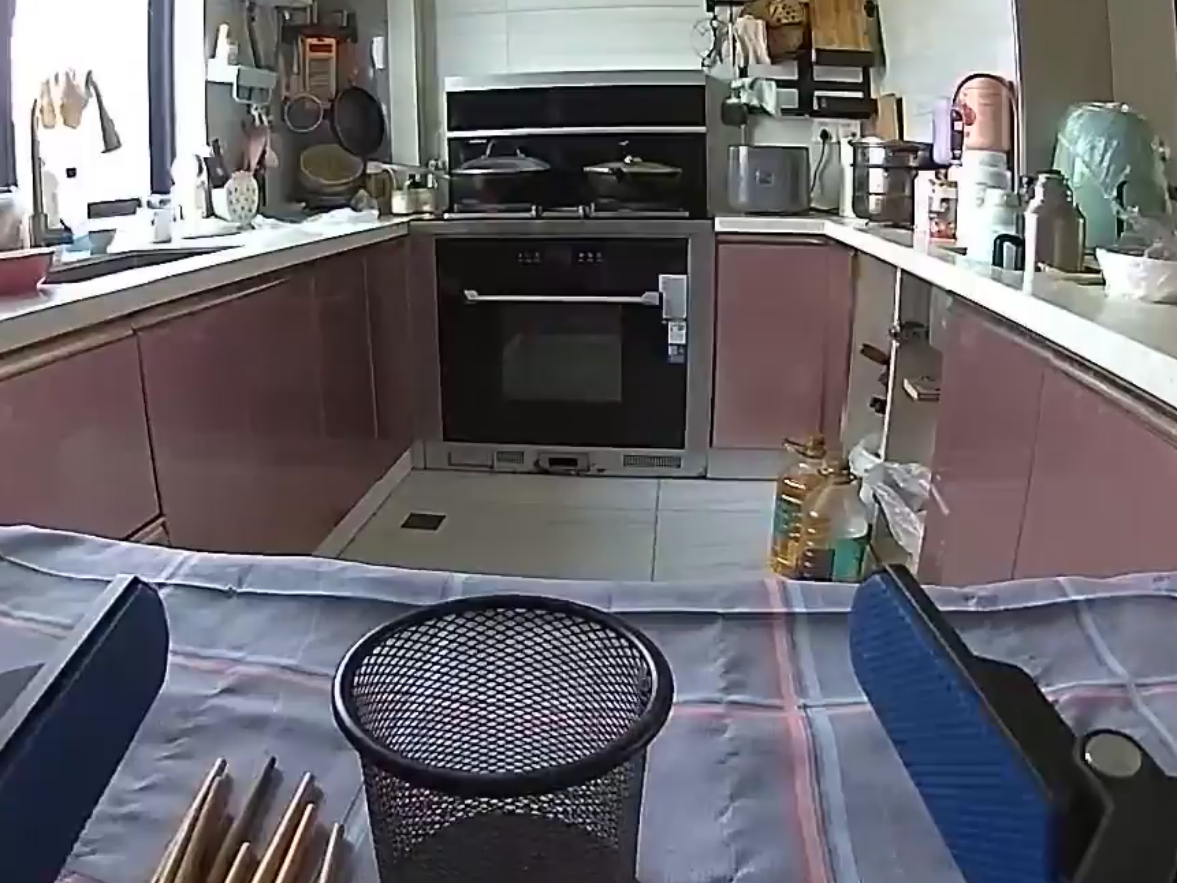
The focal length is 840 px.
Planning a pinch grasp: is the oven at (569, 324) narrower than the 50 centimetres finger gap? No
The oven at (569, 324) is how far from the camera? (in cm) ~247.8 centimetres
